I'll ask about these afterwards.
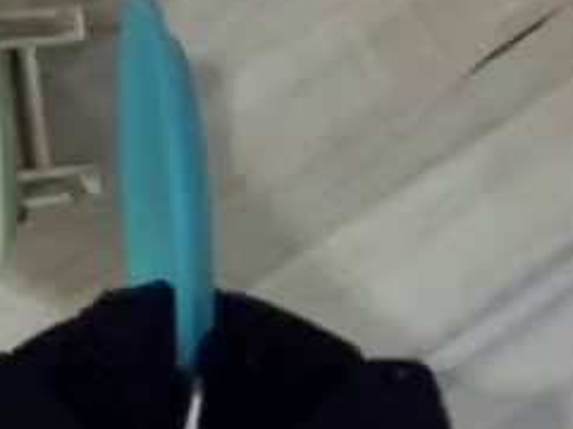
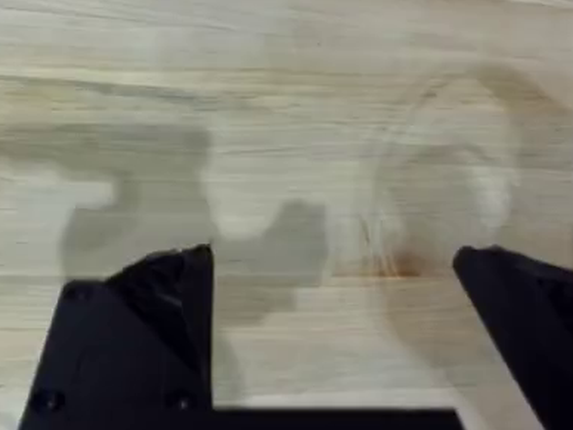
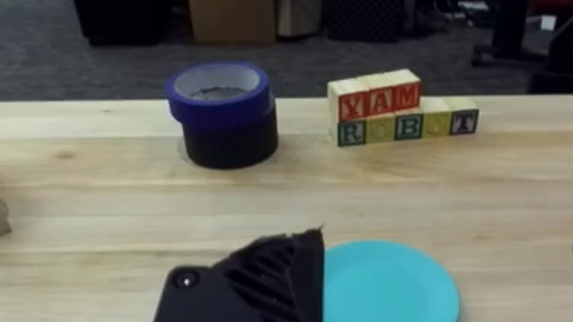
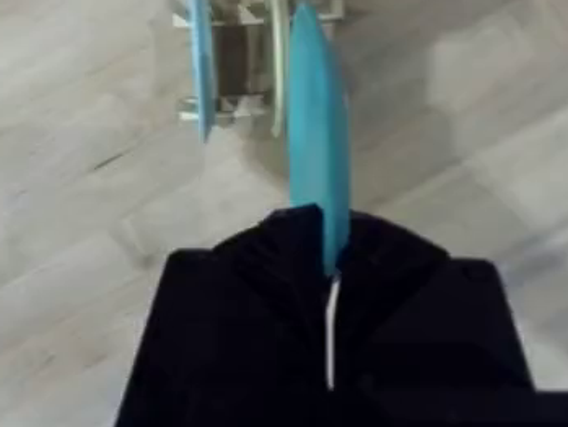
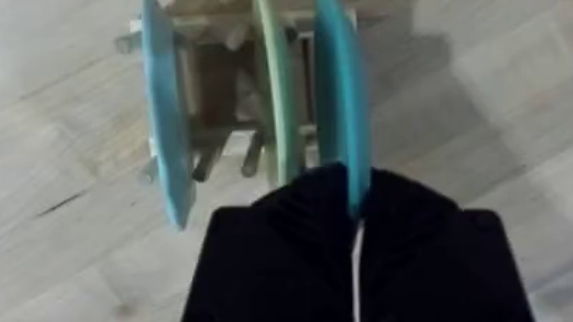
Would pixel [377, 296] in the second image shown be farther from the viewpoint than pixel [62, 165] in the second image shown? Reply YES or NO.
YES
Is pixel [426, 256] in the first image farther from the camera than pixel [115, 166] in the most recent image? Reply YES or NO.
YES
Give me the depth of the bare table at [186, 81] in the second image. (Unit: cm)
38.9
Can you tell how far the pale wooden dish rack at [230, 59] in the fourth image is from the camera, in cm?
45.4
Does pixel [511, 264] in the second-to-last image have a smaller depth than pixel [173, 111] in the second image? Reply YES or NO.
NO
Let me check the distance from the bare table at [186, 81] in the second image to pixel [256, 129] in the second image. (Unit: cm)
6.2
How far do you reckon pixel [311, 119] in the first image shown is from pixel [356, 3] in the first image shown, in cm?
5.8
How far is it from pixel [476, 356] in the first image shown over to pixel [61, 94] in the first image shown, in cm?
25.7
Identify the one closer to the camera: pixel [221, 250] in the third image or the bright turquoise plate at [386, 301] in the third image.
bright turquoise plate at [386, 301] in the third image
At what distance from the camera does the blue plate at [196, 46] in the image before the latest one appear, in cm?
33.9
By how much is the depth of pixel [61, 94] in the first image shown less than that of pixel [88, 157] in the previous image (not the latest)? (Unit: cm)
9.4
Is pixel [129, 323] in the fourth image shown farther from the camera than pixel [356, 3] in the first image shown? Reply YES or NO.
YES
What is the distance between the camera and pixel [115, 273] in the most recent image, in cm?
36.3
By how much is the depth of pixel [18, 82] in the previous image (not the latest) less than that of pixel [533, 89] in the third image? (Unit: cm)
107.5
